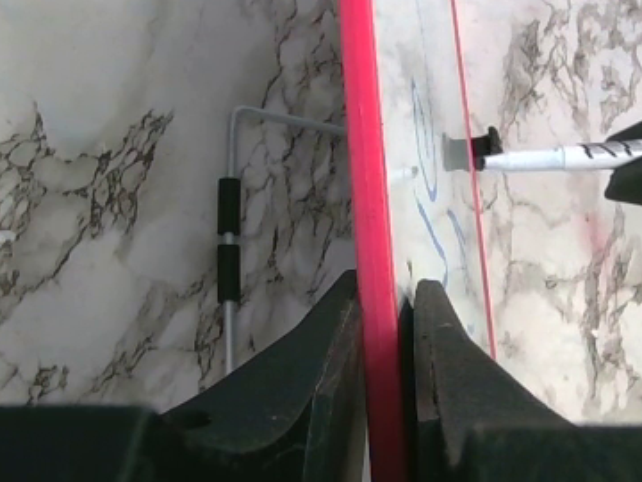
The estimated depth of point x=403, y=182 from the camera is 5.7 in.
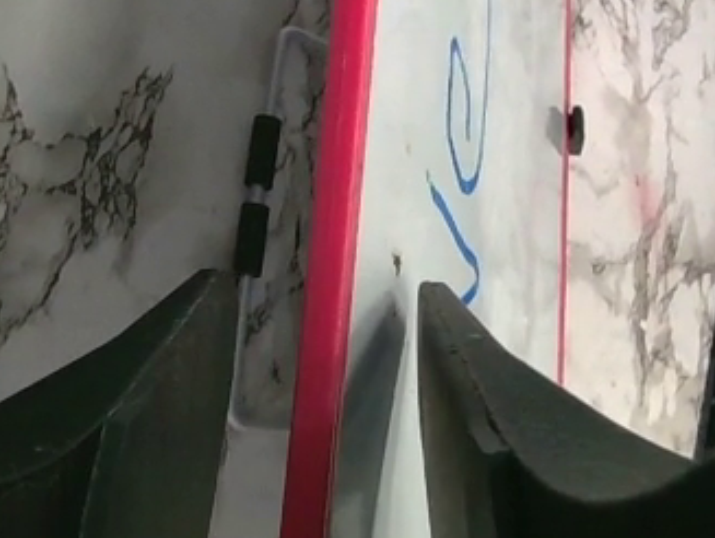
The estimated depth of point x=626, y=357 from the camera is 18.5 in.
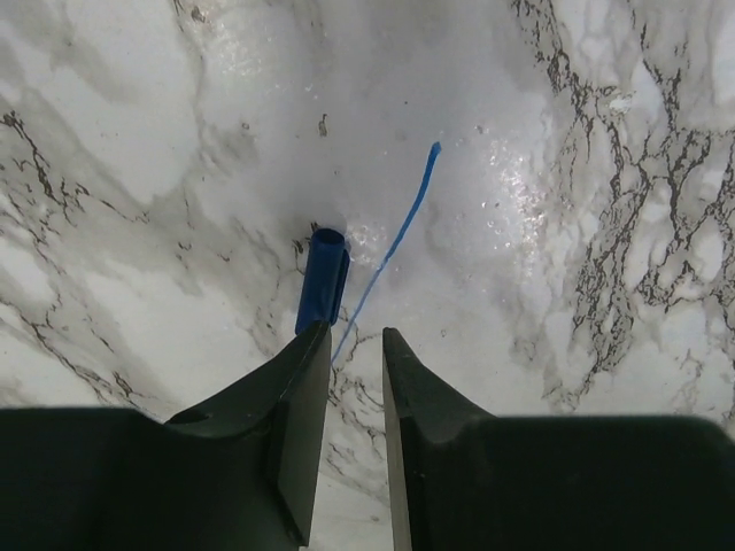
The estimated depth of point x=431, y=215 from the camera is 5.7 in.
